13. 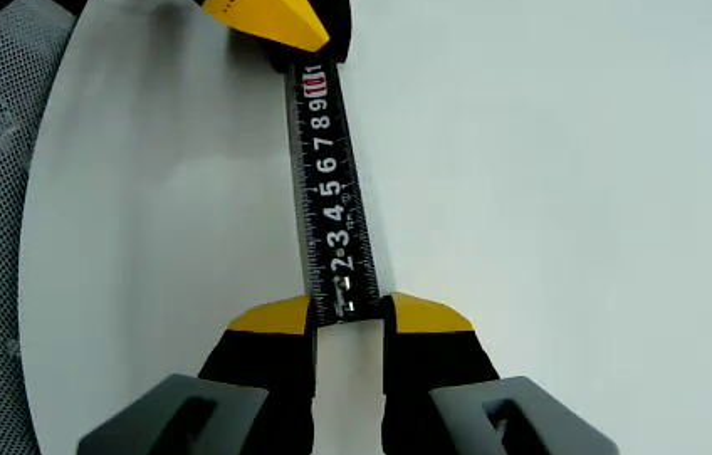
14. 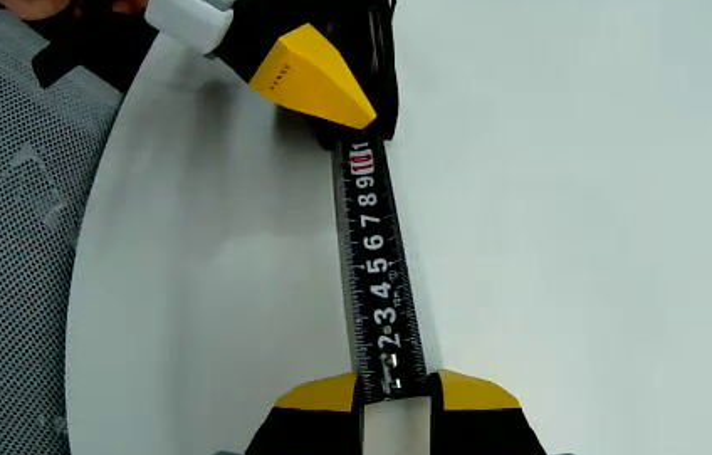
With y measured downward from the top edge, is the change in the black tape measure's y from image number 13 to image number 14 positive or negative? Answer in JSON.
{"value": "positive"}
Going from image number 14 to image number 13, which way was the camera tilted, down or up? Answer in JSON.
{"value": "down"}
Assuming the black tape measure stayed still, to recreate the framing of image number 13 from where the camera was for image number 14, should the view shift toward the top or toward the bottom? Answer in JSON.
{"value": "toward the bottom"}
